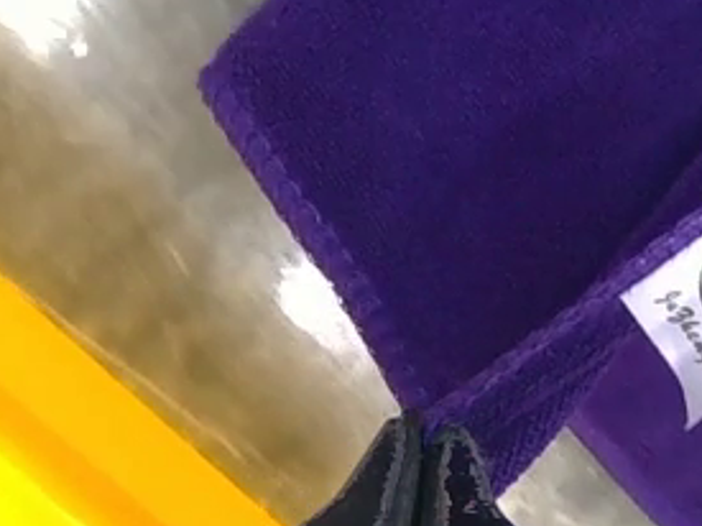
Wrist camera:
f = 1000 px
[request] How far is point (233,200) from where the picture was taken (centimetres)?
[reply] 19.4 centimetres.
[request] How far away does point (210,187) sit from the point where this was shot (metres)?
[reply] 0.192 metres.
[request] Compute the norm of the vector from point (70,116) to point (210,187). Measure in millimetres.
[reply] 27 millimetres.
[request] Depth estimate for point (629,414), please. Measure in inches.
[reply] 8.2 inches.
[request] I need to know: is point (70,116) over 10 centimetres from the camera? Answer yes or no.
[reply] Yes.
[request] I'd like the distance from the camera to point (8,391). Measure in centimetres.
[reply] 15.0 centimetres.
